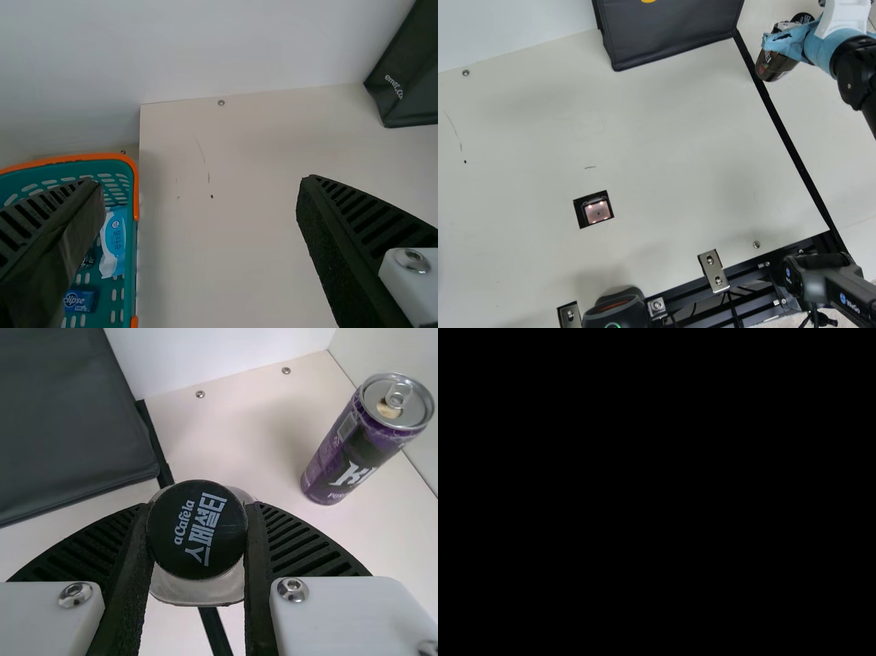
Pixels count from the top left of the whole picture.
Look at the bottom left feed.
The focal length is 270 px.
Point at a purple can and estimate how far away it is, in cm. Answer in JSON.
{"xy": [356, 448], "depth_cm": 22.2}
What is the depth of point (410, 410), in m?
0.197
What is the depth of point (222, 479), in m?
0.339
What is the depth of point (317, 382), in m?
0.408
